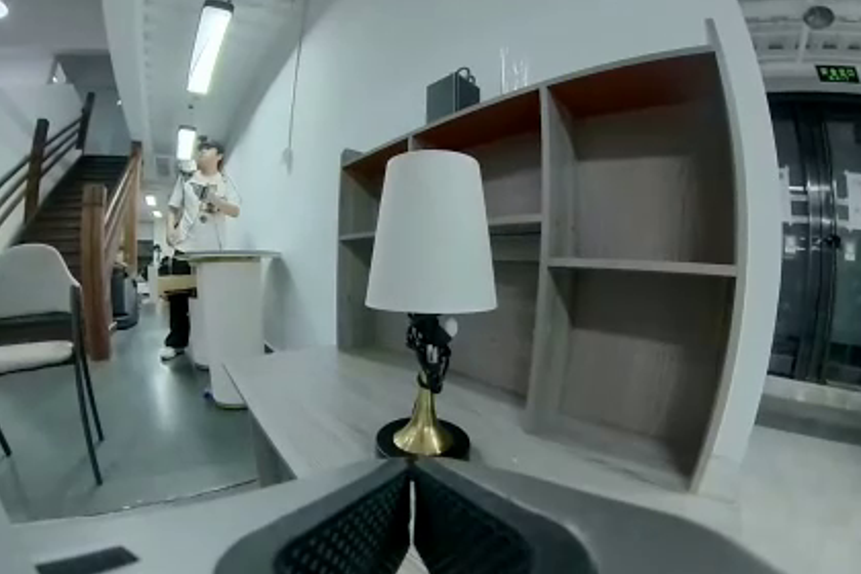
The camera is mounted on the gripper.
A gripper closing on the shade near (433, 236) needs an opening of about 11.5 cm.
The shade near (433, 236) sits 29.9 cm from the camera.
